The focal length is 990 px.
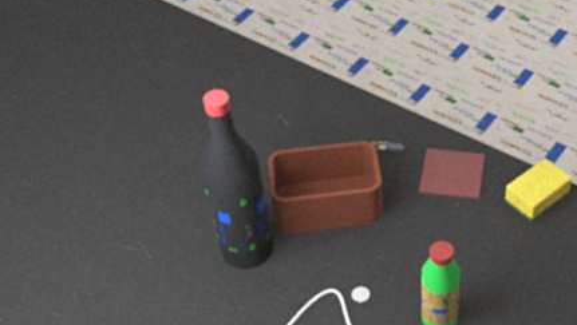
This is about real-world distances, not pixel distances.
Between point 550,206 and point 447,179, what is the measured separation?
0.164m

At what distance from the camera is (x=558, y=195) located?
4.764ft

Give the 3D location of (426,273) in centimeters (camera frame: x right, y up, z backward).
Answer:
(17.7, -14.3, -125.9)

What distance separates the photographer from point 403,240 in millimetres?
1443

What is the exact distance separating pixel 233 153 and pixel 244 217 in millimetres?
110

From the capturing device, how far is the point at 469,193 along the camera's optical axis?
4.881ft

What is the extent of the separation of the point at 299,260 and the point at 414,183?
0.223 meters

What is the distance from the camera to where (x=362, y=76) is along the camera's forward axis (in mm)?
2921

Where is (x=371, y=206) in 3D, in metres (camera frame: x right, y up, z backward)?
(0.121, -0.065, -1.443)

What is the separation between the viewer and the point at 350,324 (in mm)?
1348

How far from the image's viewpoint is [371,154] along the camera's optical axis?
1.484m

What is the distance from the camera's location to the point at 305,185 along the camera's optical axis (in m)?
1.533

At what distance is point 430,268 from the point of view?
1.250 meters
